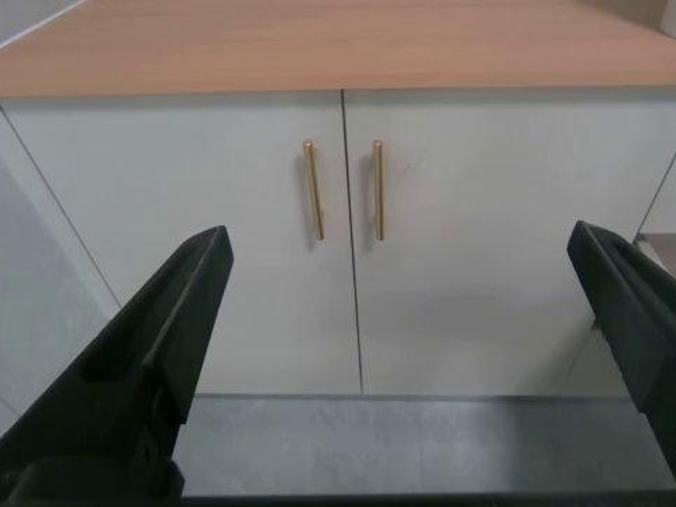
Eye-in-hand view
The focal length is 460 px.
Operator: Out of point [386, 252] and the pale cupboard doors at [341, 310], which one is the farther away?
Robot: Probably the pale cupboard doors at [341, 310].
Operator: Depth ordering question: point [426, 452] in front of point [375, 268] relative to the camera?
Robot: Nope
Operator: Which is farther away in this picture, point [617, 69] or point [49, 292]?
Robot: Probably point [49, 292].
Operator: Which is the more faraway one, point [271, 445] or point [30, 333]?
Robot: Farther: point [271, 445]
